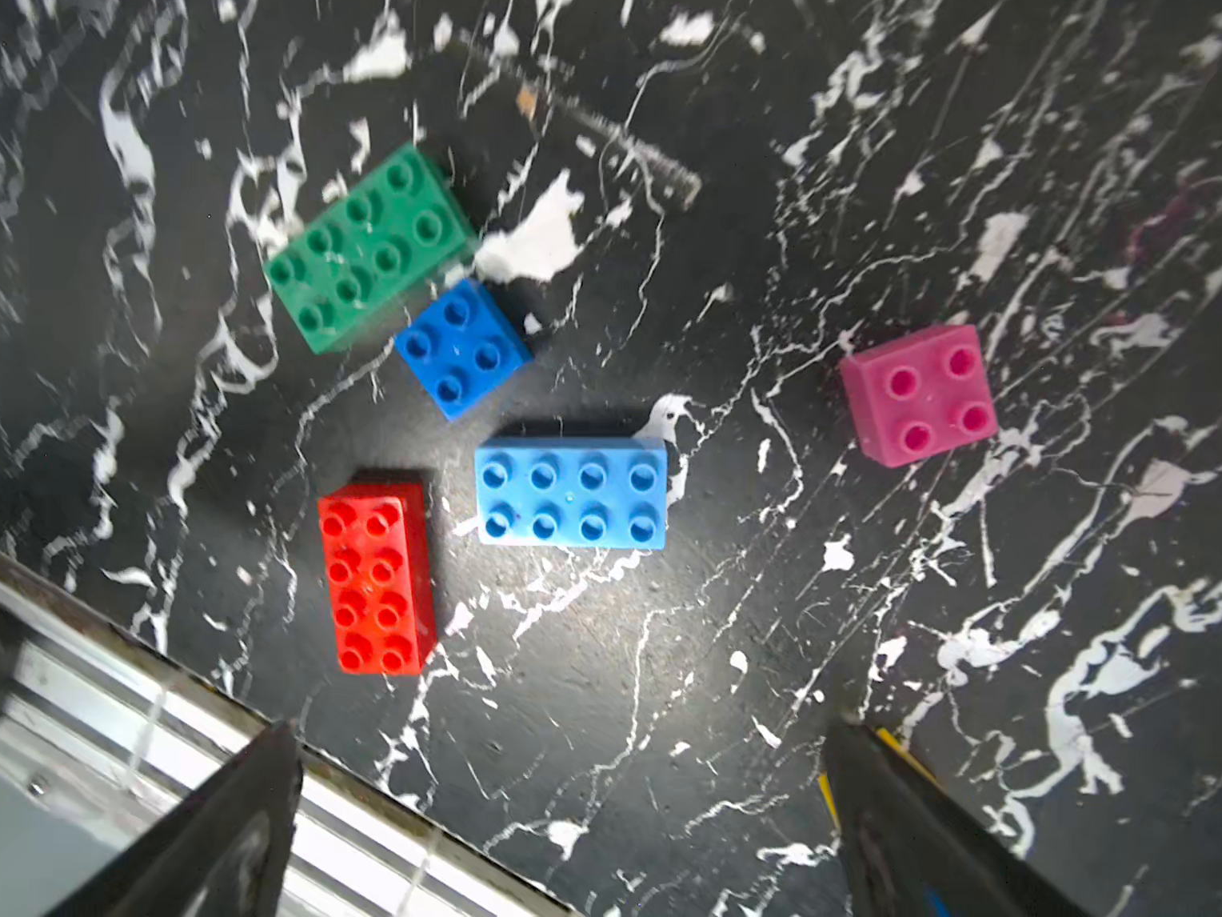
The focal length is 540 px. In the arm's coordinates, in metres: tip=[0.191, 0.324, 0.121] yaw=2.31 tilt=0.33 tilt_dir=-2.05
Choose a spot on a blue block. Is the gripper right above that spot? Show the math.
Blue block: pixel (566, 491)
Where the gripper would land: (606, 543)
Error right in the picture ≈ -0.013 m
Error up in the picture ≈ 0.023 m
Picture right, in the arm's axes = (cos(yaw), sin(yaw)) = (cos(2.31), sin(2.31)) = (-0.674, 0.739)
Picture up, in the arm's axes = (-sin(yaw), cos(yaw)) = (-0.739, -0.674)
Move = error right · picture right + error up · picture up = -0.013 · (-0.674, 0.739) + 0.023 · (-0.739, -0.674) = (-0.008, -0.025) m
Target = tip + move = (0.191, 0.324) + (-0.008, -0.025) = (0.183, 0.299) m
Distance to move = √((-0.008)² + (-0.025)²) = 0.026 m
Lined up (within 0.02 m)? 0.026 ≥ 0.02, so no
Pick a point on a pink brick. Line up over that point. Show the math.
Pink brick: pixel (918, 388)
Where the gripper would land: (606, 543)
Error right in the picture ≈ 0.091 m
Error up in the picture ≈ 0.057 m
Picture right, in the arm's axes = (cos(yaw), sin(yaw)) = (cos(2.31), sin(2.31)) = (-0.674, 0.739)
Picture up, in the arm's axes = (-sin(yaw), cos(yaw)) = (-0.739, -0.674)
Move = error right · picture right + error up · picture up = 0.091 · (-0.674, 0.739) + 0.057 · (-0.739, -0.674) = (-0.103, 0.029) m
Target = tip + move = (0.191, 0.324) + (-0.103, 0.029) = (0.088, 0.353) m
Distance to move = √((-0.103)² + 0.029²) = 0.107 m
Lined up already (within 0.02 m)? 0.107 ≥ 0.02, so no
